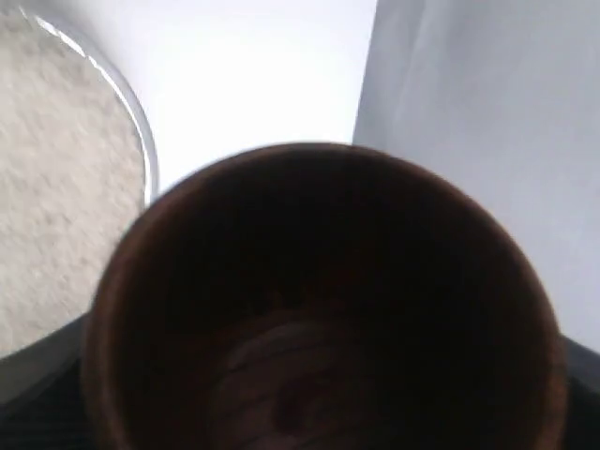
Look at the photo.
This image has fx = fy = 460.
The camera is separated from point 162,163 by 0.32m.
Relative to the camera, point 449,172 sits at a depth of 0.56m.
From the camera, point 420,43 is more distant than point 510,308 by 0.47m.
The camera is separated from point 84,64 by 0.22m.
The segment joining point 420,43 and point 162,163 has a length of 0.38m.
